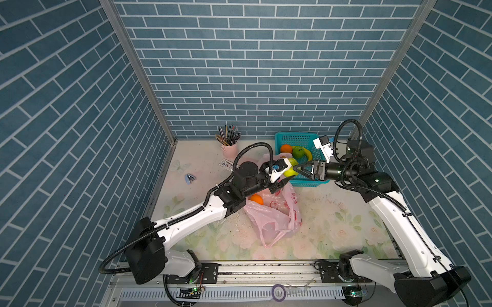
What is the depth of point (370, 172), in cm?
53.2
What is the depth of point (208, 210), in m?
0.507
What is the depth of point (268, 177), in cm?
62.4
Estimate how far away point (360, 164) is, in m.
0.521
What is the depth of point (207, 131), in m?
1.231
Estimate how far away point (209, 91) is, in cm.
101.0
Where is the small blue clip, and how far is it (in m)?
(189, 178), 1.022 m
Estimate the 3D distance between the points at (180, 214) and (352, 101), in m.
1.043
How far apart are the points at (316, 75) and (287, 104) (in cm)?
21.0
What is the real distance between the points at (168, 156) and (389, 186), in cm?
115.5
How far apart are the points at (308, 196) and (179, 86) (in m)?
0.882
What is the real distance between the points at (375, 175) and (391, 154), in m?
0.532
